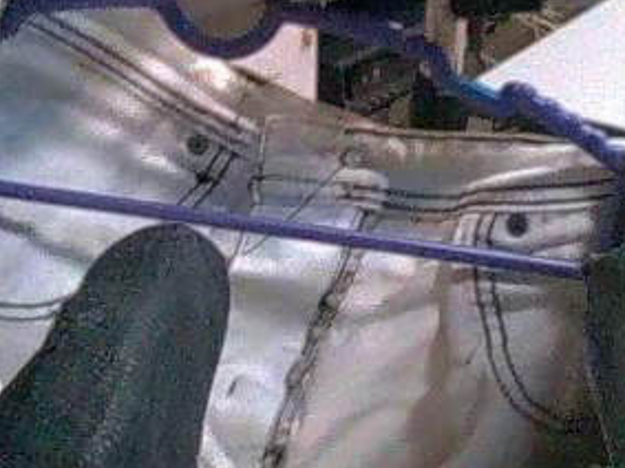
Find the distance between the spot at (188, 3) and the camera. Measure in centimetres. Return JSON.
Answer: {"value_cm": 26.9}
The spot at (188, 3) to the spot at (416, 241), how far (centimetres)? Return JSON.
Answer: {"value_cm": 11.8}
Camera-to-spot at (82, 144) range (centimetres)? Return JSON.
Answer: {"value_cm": 33.9}
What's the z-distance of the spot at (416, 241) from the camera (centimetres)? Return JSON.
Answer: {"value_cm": 32.6}
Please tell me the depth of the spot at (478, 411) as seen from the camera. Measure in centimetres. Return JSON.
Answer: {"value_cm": 33.8}
